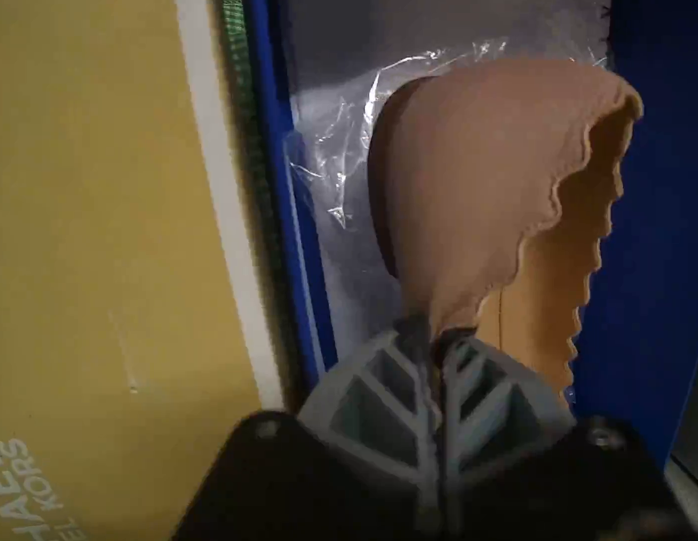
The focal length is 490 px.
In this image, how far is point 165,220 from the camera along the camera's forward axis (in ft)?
0.315

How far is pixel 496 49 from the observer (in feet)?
0.588

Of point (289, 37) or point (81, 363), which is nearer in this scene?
point (81, 363)

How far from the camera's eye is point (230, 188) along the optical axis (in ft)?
0.314

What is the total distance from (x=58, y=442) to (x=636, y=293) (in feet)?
0.743

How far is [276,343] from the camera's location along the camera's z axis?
0.117 m

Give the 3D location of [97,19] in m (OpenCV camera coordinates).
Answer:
(-0.044, -0.041, 0.078)

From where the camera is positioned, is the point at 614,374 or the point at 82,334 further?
the point at 614,374

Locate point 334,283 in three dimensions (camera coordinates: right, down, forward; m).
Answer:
(-0.007, 0.006, 0.203)

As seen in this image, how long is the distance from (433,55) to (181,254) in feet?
0.420

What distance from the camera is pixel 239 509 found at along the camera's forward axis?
2.71 inches

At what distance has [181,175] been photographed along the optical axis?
9.3 cm

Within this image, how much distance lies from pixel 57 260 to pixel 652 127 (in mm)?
204

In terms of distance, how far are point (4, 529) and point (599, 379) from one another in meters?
0.267

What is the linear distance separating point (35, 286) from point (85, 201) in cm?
2.0

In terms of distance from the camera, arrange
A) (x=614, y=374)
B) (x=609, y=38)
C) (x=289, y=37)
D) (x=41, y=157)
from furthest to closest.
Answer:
(x=614, y=374)
(x=609, y=38)
(x=289, y=37)
(x=41, y=157)

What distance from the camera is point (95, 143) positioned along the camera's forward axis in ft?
0.286

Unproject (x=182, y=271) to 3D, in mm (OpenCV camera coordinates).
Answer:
(-33, 0, 101)

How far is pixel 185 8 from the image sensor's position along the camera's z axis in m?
0.080

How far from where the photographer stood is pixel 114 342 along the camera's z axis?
10.4 centimetres

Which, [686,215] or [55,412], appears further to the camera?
[686,215]

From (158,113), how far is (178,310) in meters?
0.040

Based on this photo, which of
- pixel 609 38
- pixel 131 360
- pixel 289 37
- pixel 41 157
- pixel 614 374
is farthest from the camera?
pixel 614 374
